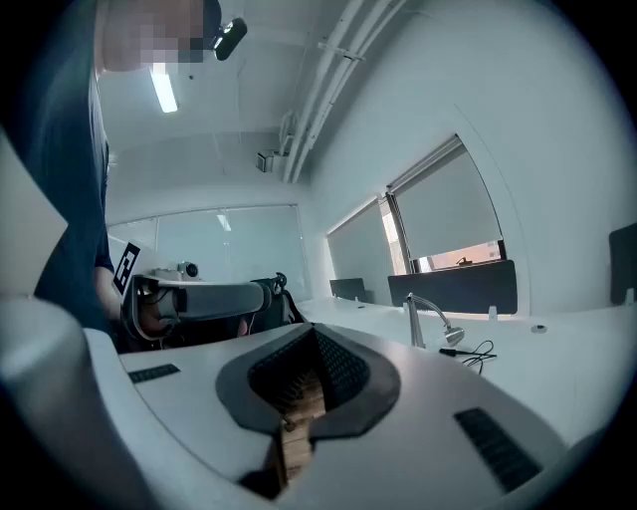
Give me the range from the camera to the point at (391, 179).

From the lens, the point at (391, 179) is about 1.14 m away.

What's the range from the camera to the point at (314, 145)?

Seen from the camera, the point at (314, 145) lies at a depth of 2.31 m.

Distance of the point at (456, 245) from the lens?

The point at (456, 245) appears at a camera distance of 0.78 m.

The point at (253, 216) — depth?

The distance from the camera to the point at (253, 216) is 2.31 m.

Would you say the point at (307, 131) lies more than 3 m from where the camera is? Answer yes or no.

no

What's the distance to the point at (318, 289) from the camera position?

From the viewpoint of this photo, the point at (318, 289) is 2.42 m away.

